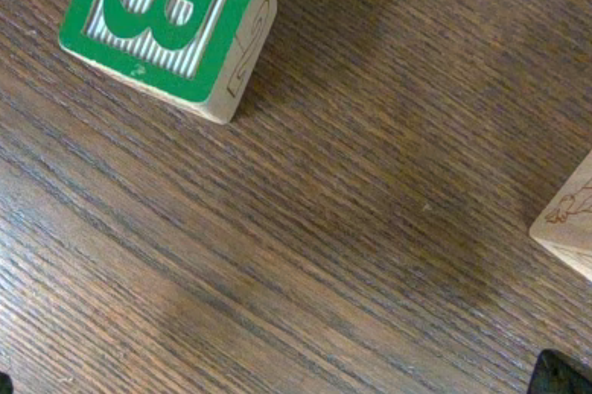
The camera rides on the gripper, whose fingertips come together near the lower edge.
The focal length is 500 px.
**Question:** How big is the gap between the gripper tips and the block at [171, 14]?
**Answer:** Around 7.1 cm, I'd say.

